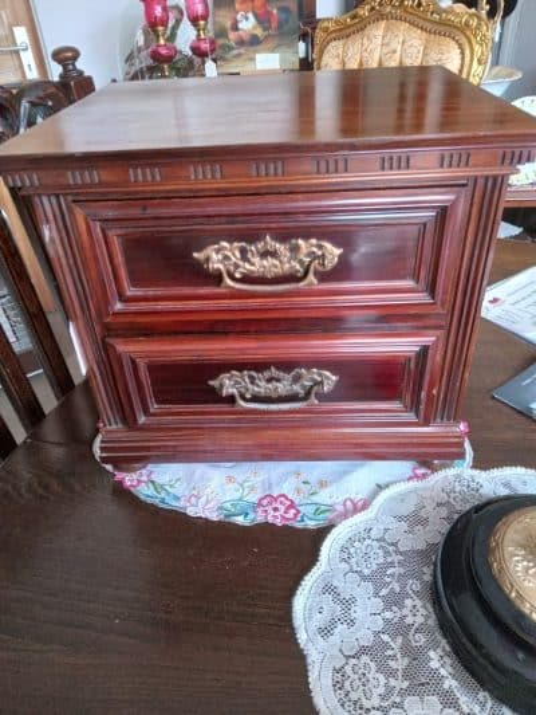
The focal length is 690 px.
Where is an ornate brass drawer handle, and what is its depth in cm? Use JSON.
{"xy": [268, 262], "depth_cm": 67.0}
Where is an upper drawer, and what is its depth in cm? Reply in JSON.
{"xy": [271, 251], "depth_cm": 66.6}
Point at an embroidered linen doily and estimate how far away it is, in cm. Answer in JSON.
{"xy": [274, 487], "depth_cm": 78.9}
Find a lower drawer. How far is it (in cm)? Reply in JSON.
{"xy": [274, 377], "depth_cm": 75.0}
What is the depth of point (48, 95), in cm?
93.3
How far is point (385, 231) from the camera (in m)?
0.654
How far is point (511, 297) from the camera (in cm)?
103.2
